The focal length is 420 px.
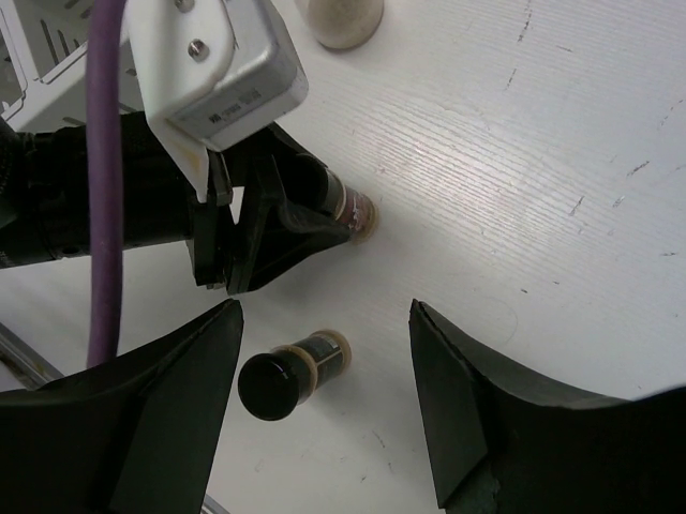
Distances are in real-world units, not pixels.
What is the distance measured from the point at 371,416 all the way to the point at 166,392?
27.5 cm

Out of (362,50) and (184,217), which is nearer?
(184,217)

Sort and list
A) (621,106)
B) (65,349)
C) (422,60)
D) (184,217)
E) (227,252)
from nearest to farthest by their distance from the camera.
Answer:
(184,217)
(227,252)
(621,106)
(422,60)
(65,349)

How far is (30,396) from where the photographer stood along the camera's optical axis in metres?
0.063

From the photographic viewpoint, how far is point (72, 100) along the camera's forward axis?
0.279 metres

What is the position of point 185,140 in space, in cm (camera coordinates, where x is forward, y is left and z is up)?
(13.9, 5.2, 4.1)

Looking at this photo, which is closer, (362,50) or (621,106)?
(621,106)

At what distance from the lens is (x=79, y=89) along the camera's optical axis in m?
0.274

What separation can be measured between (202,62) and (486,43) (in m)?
0.263

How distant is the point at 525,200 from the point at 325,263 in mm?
161

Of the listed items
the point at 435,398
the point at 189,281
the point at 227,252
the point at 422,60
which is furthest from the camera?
the point at 189,281

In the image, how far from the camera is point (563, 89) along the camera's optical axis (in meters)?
0.293

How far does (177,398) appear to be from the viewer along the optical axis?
0.093 m

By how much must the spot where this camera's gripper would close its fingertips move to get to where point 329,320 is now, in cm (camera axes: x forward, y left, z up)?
(20.0, 0.5, -3.1)

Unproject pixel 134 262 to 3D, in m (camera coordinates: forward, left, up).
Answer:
(0.417, 0.208, 0.000)

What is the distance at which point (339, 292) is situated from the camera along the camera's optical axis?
1.137ft

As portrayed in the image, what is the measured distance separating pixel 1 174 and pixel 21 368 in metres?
0.431

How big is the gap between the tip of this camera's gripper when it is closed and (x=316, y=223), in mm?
93

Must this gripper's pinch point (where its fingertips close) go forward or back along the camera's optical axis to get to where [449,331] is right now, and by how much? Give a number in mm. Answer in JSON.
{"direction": "back", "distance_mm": 37}

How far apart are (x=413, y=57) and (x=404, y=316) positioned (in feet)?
0.667

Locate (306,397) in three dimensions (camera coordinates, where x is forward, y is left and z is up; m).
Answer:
(0.264, 0.023, -0.085)

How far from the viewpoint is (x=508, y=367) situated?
88 mm

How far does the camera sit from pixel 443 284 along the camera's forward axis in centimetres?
31.9

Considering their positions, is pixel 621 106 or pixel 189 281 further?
pixel 189 281

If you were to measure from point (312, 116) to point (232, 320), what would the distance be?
26.0 centimetres

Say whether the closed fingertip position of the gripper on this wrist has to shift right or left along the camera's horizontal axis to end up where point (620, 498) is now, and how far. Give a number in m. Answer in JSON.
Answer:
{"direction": "right", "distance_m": 0.035}

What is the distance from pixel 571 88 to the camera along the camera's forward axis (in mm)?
291
